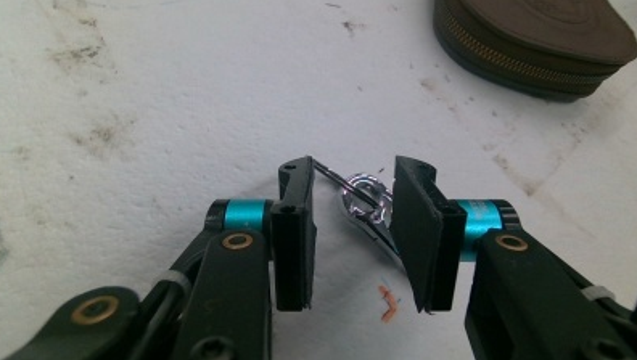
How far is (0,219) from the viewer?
96 millimetres

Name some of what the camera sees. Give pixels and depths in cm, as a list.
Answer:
- small silver metal clip (367, 204): 12.9 cm
- white foam mat (184, 95): 13.3 cm

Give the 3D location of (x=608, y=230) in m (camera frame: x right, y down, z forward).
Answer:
(0.137, 0.024, 0.161)

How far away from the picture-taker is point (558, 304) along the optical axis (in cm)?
5.3

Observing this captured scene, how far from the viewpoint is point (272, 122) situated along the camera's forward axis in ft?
0.452

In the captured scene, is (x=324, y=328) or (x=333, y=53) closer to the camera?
(x=324, y=328)

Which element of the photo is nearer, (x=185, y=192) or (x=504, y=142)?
(x=185, y=192)

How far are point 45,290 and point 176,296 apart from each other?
0.052m

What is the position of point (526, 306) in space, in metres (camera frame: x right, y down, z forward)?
(0.032, 0.020, 0.053)

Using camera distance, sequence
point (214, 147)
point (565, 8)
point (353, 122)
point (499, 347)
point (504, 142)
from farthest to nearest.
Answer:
point (565, 8) > point (504, 142) > point (353, 122) > point (214, 147) > point (499, 347)

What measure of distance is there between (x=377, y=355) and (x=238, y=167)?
0.076 metres

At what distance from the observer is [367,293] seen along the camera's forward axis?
4.48 inches

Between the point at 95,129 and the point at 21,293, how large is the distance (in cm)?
5.3

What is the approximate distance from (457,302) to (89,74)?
0.148m

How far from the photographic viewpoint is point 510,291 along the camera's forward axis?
0.187 ft

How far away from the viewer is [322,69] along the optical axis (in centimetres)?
16.1

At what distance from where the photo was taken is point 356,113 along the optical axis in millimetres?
153

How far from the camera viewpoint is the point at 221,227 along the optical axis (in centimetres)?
8.0
